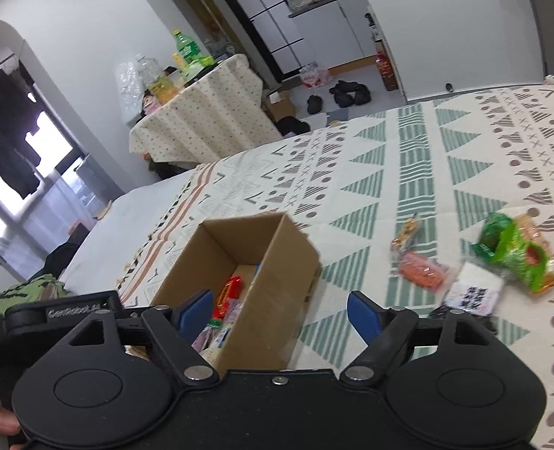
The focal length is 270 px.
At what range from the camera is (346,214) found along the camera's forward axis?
387mm

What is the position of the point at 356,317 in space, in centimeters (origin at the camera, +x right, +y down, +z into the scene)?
(3.6, 4.1, 11.4)

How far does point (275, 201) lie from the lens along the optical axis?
52.2 centimetres

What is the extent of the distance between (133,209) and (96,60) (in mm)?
1269

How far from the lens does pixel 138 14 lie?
121.9cm

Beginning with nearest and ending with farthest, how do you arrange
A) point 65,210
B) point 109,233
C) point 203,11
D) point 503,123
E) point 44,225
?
point 503,123, point 109,233, point 44,225, point 65,210, point 203,11

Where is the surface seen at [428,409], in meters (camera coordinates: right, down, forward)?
(0.030, 0.037, 0.039)

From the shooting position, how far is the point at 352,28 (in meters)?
1.967

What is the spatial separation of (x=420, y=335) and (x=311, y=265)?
0.726 feet

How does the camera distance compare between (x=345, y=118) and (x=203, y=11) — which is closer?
(x=345, y=118)

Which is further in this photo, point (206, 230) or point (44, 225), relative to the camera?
point (44, 225)

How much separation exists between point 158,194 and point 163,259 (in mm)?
433

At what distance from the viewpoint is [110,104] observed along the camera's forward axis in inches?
56.82

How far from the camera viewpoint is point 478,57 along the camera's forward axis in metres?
0.917

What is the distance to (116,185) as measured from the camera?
1830 millimetres

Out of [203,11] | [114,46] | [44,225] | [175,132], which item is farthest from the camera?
[203,11]

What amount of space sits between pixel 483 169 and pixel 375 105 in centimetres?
148.1

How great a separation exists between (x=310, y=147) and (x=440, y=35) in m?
1.129

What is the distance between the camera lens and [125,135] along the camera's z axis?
1562mm

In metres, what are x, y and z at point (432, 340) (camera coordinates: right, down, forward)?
(0.054, 0.040, 0.078)

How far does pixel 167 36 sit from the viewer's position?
1356 mm

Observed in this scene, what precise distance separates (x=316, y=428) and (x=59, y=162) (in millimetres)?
3192

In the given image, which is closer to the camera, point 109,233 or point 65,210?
point 109,233
